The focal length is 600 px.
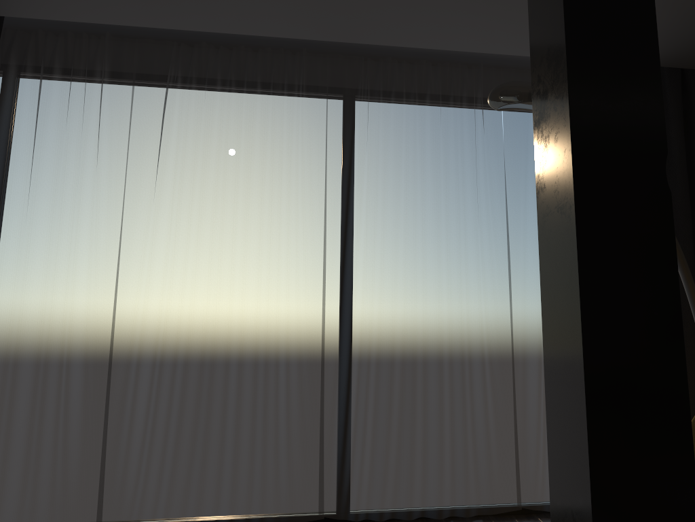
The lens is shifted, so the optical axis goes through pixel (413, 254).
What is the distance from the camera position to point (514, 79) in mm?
3813

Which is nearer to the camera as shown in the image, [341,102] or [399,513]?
[399,513]

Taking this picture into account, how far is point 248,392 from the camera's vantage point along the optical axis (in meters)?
3.21

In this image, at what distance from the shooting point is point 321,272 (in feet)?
11.1

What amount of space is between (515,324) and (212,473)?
1.85 meters

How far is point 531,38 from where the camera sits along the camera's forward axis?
54 centimetres

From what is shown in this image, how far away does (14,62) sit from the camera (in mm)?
3311

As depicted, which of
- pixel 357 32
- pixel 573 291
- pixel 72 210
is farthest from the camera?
pixel 72 210

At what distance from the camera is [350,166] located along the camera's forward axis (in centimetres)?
357

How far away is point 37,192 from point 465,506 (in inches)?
112

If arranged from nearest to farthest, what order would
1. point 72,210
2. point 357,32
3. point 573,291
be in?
point 573,291, point 357,32, point 72,210

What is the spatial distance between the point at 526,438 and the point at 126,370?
87.5 inches

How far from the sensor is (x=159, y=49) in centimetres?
346

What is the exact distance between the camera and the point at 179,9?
2848 millimetres

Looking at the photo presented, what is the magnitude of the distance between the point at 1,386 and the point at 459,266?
8.18 feet

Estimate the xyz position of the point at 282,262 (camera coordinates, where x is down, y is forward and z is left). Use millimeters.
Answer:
(43, 3368, 740)

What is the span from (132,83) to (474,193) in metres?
2.07

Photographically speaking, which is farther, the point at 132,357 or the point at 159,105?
the point at 159,105

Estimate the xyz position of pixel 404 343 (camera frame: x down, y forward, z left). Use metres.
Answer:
(0.51, 3.41, 0.05)

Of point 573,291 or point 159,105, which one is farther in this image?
point 159,105

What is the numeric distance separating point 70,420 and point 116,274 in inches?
30.1

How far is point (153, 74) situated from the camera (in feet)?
11.2

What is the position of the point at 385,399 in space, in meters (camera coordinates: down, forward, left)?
(0.80, 3.30, 0.16)
